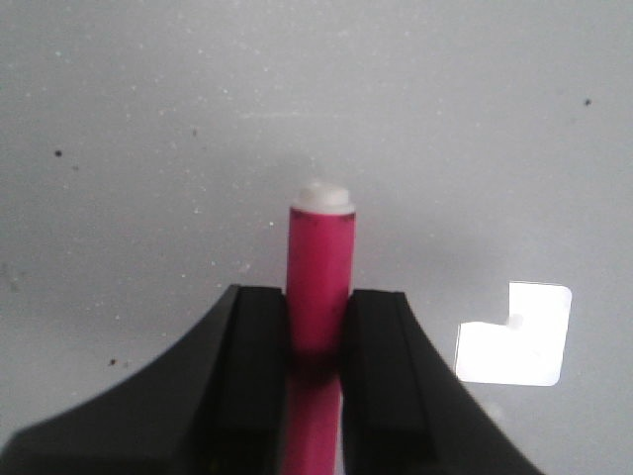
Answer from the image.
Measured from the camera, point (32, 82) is 4.8 in away.
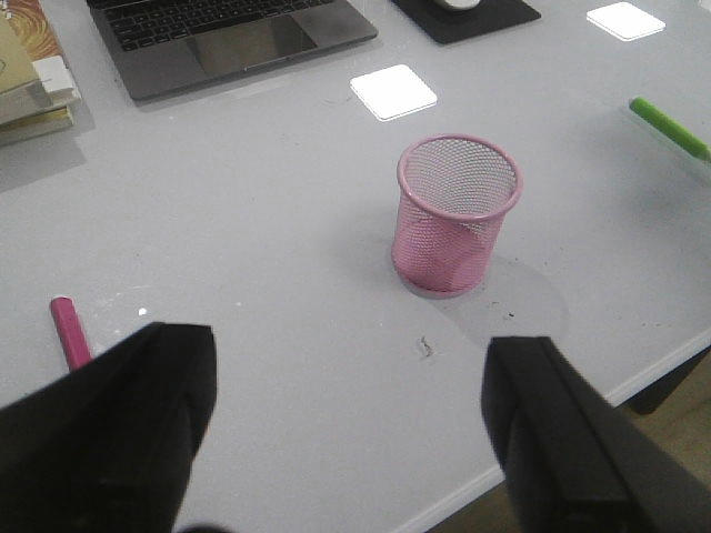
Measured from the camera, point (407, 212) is 15.5 in away.
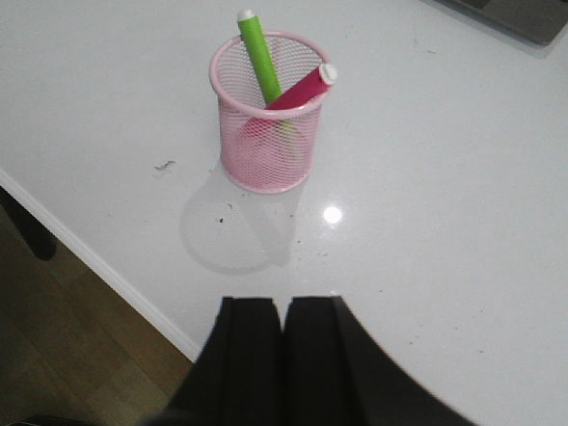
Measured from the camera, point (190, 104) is 17.8 in away.
